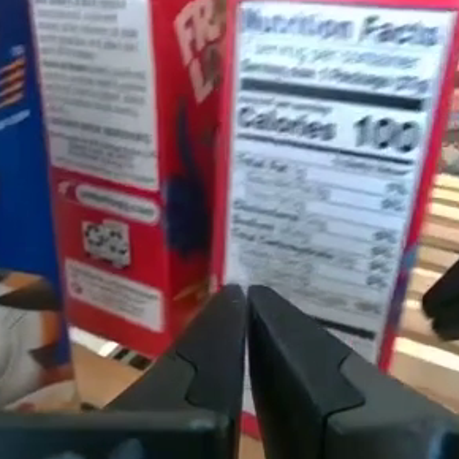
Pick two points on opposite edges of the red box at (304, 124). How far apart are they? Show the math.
Real span ≈ 4.3 cm
Edge pixels: (224, 108), (439, 151)
Span in pixels = √((439 − 224)² + (151 − 108)²) = 219 px
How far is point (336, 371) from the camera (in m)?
0.07
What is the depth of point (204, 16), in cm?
12.8
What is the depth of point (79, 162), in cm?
14.1
